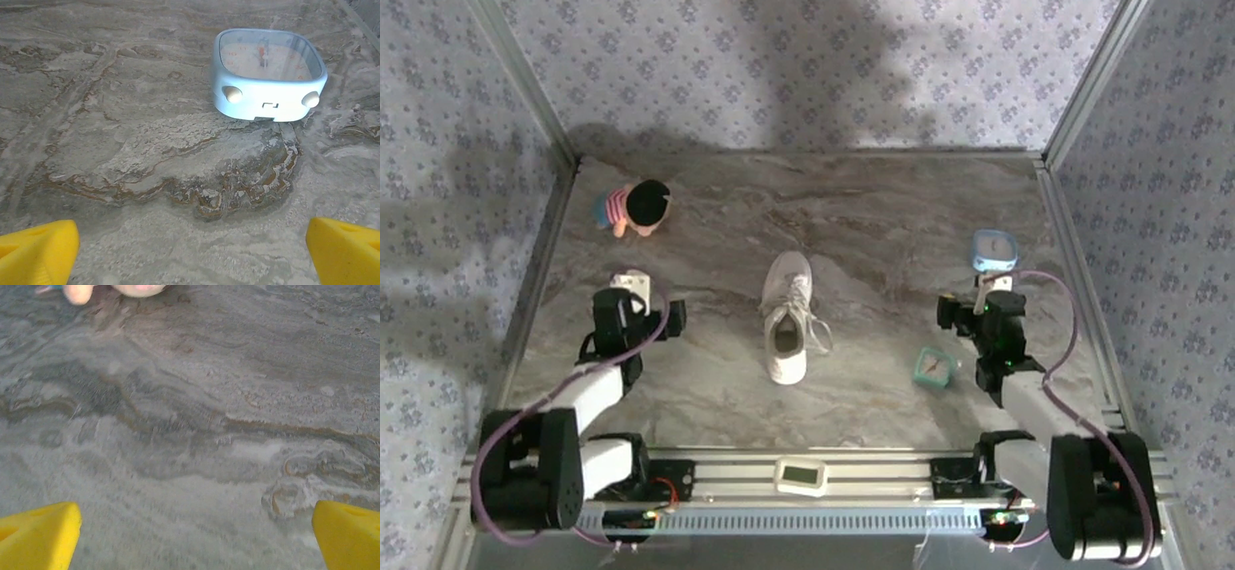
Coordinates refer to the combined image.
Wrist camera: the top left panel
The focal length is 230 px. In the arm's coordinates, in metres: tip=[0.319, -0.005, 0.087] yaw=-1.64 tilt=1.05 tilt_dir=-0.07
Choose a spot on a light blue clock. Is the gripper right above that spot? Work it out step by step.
Light blue clock: at (267, 74)
Spot straight below the gripper: (194, 258)
Error right in the image ≈ 0.064 m
Error up in the image ≈ 0.130 m
Image right, in the arm's axes = (cos(yaw), sin(yaw)) = (cos(-1.64), sin(-1.64)) = (-0.069, -0.998)
Image up, in the arm's axes = (-sin(yaw), cos(yaw)) = (0.998, -0.069)
Move = error right × image right + error up × image up = 0.064 × (-0.069, -0.998) + 0.130 × (0.998, -0.069) = (0.125, -0.073) m
Target = tip + move = (0.319, -0.005) + (0.125, -0.073) = (0.444, -0.078) m
Distance to move = √(0.125² + (-0.073)²) = 0.145 m
Lined up (within 0.02 m)? 0.145 ≥ 0.02, so no
